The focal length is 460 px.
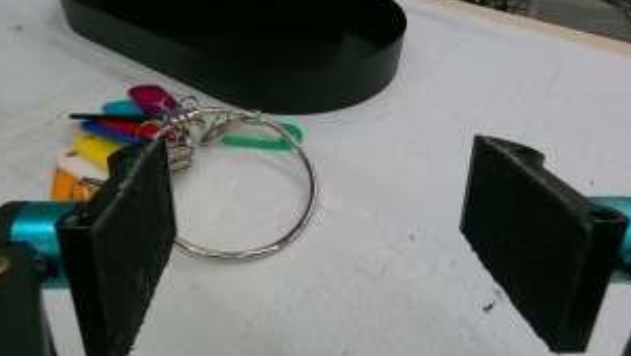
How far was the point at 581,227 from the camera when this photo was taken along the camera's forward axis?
7.3cm

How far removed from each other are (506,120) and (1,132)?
296 millimetres

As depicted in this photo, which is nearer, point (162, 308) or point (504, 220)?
point (504, 220)

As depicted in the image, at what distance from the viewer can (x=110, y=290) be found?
74 millimetres

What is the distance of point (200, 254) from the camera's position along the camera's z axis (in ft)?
0.634

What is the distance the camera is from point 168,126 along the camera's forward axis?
9.24 inches

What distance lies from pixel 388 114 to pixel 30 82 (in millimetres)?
235

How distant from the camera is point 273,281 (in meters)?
0.186

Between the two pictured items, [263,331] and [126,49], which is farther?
[126,49]

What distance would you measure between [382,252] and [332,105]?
109 millimetres

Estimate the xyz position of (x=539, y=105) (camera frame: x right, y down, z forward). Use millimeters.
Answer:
(139, -45, 296)

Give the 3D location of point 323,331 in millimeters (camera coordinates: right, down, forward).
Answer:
(3, 58, 171)

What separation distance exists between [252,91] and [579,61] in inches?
9.44

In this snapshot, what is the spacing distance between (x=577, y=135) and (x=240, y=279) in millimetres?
213

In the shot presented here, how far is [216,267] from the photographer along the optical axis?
0.623 ft

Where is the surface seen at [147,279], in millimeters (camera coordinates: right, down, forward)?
(-34, 20, 89)

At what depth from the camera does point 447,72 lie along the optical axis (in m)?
0.323

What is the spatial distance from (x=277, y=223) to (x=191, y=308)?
5.6cm

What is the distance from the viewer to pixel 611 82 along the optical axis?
0.322 metres

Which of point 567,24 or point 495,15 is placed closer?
point 495,15

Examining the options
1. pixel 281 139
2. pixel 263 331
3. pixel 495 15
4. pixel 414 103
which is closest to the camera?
pixel 263 331

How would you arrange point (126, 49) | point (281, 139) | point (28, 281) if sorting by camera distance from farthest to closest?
point (126, 49) → point (281, 139) → point (28, 281)

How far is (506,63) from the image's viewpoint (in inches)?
13.15
